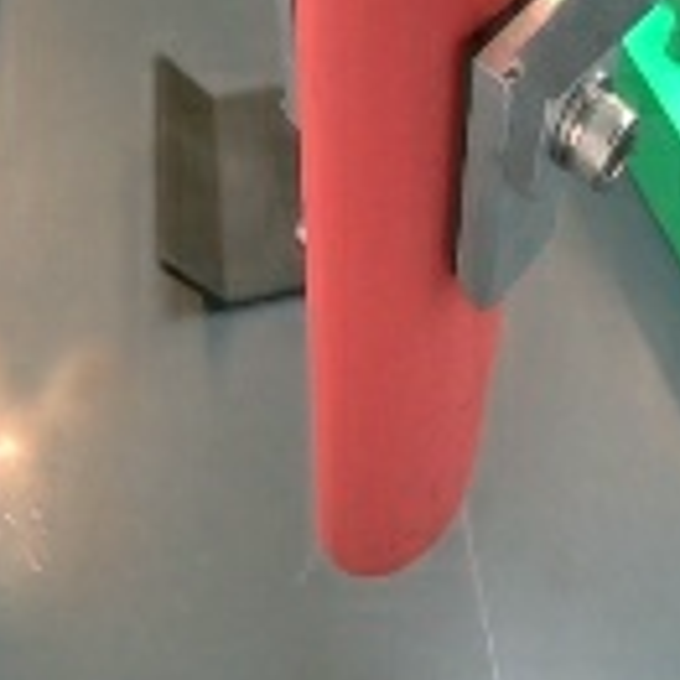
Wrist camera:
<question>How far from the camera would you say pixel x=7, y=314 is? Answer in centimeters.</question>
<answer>It's about 43.7 cm away.</answer>
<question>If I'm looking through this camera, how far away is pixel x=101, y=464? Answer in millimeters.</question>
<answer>Its depth is about 393 mm.</answer>
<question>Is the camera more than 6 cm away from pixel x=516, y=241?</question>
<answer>yep</answer>
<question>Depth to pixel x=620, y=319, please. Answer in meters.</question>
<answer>The camera is 0.413 m from pixel x=620, y=319.</answer>
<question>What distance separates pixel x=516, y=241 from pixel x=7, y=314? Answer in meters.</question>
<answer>approx 0.365 m</answer>
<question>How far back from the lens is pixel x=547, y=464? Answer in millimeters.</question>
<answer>About 380 mm.</answer>
